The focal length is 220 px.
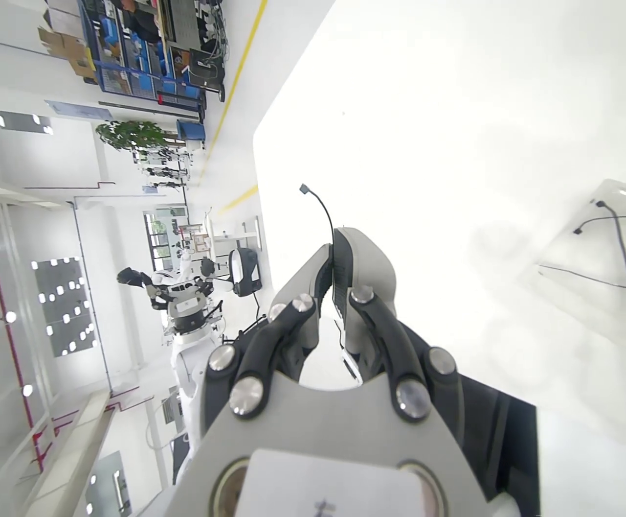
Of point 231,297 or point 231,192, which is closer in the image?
point 231,192

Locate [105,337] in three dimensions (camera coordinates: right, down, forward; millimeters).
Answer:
(-5336, 2256, 5144)

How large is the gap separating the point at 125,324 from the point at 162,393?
1923 millimetres

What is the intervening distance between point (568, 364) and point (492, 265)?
0.10 m

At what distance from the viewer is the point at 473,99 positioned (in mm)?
228

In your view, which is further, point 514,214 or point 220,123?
point 220,123

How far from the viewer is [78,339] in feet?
16.40

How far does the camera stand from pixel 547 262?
0.20m

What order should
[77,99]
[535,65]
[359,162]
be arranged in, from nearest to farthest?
[535,65]
[359,162]
[77,99]

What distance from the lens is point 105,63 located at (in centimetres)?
346.7

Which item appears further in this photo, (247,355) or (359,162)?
(359,162)

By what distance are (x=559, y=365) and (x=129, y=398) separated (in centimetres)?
793.9

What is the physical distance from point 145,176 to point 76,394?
532.4 centimetres

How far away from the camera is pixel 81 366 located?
5019 mm

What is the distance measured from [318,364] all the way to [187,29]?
452.3 centimetres

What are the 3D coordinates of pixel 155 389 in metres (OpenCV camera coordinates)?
(-4.344, 3.626, 5.362)

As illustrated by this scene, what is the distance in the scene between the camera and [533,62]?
188 mm

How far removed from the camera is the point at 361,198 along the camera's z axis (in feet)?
1.25

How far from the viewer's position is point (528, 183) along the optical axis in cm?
20.1

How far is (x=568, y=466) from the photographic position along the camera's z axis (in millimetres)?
431

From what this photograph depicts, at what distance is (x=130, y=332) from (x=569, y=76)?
25.162 feet

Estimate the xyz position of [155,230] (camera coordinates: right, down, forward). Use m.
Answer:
(-4.507, -0.282, 5.549)

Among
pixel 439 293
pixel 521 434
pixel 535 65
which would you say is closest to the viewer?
pixel 535 65
